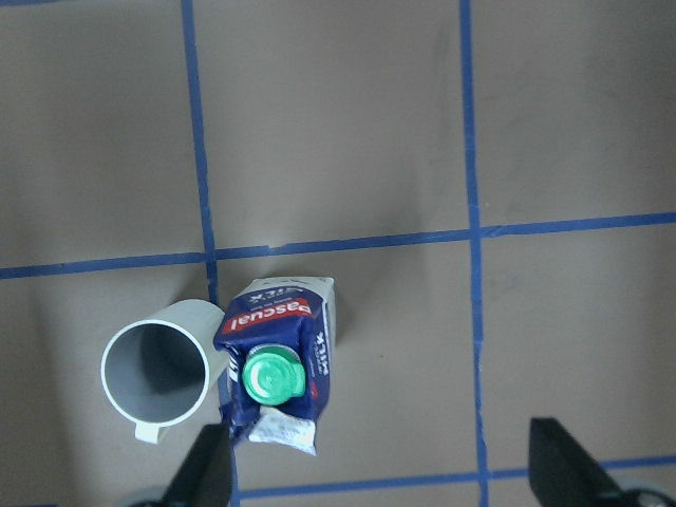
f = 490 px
Input: left or right of the gripper, the milk at x=277, y=364?
Output: Left.
Input: How far does the arm still need to advance before the fingertips are even with the milk at x=277, y=364? Round it.
Output: That'd be 10 centimeters.
